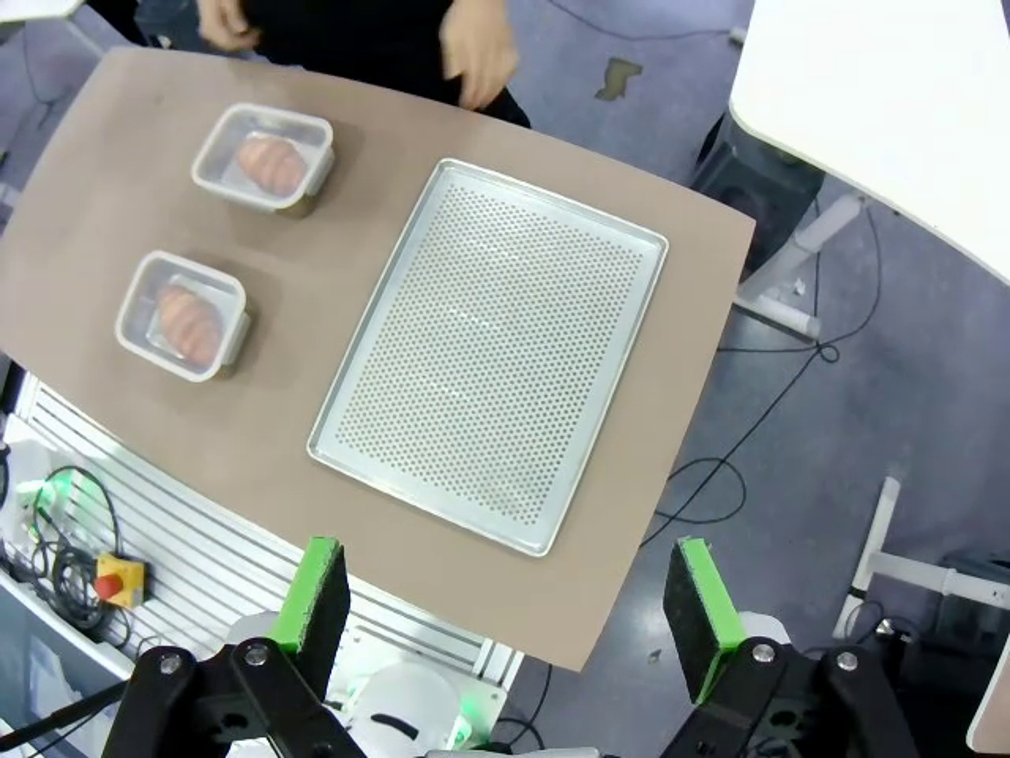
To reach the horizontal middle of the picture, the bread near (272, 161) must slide right.
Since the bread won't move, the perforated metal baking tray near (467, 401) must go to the left in the image to meet it.
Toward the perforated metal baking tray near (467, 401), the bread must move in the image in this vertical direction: down.
